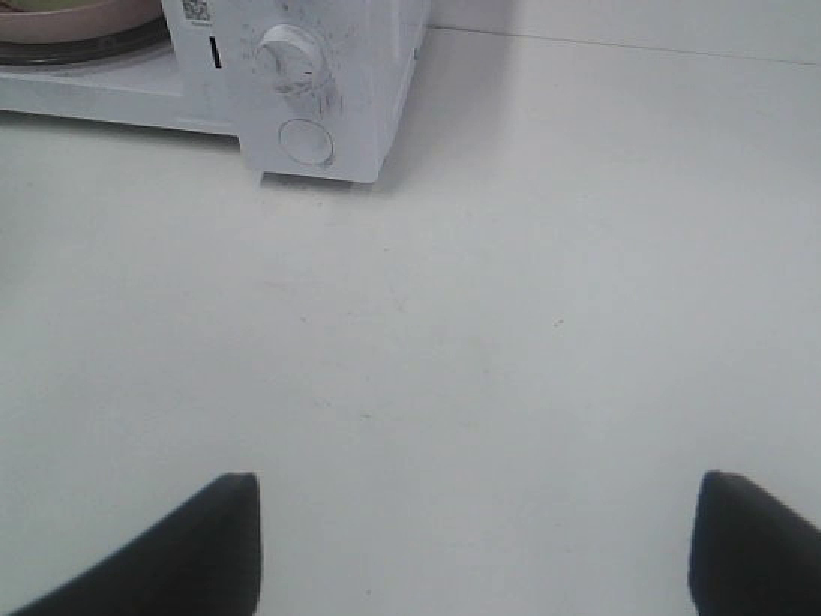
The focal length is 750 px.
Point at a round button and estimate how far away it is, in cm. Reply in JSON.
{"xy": [305, 141], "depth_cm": 49.5}
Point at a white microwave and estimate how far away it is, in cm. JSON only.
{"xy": [305, 78], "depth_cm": 44.0}
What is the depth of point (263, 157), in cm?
50.9
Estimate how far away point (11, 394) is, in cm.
41.3
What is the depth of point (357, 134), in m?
0.49
